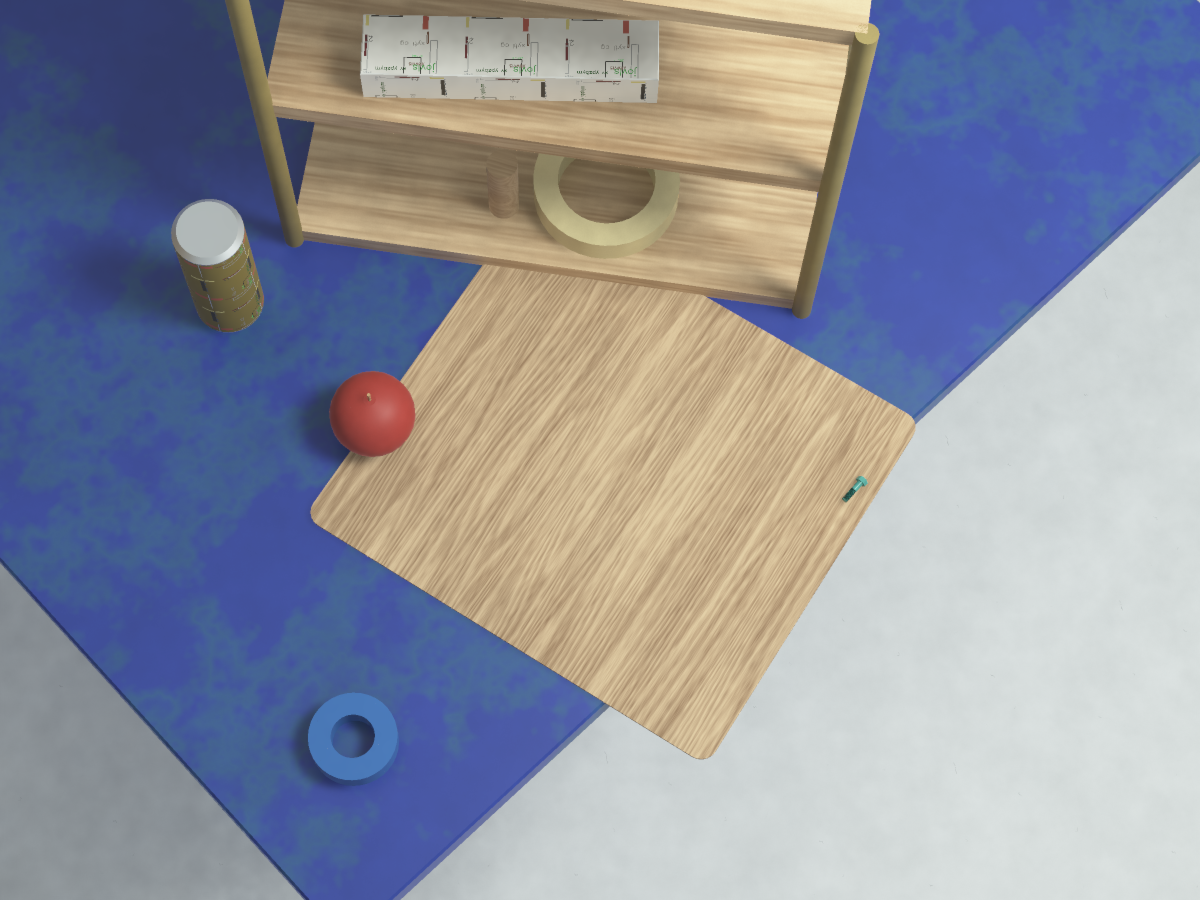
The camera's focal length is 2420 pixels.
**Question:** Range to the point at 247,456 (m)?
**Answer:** 1.84

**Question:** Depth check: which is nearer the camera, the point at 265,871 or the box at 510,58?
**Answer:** box at 510,58

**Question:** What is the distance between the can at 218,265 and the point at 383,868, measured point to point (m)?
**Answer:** 0.45

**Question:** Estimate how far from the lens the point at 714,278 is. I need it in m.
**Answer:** 1.88

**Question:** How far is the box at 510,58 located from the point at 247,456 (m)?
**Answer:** 0.38

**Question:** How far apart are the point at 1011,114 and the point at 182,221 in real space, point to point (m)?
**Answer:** 0.67

